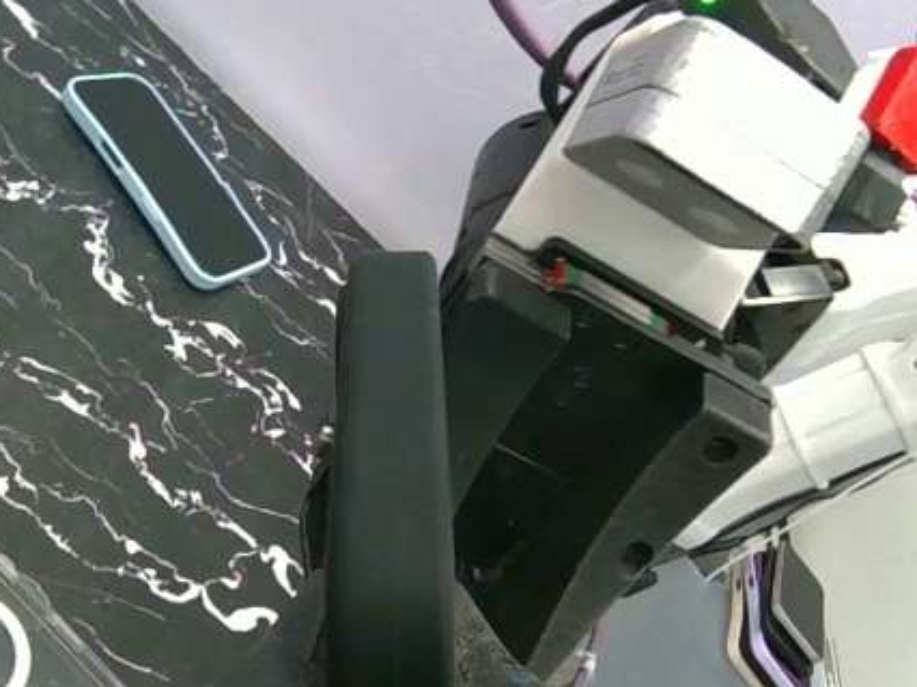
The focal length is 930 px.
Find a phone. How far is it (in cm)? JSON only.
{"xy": [162, 169], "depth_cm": 58.4}
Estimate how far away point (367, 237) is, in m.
0.74
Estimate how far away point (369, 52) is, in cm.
69.2
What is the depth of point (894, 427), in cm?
47.7
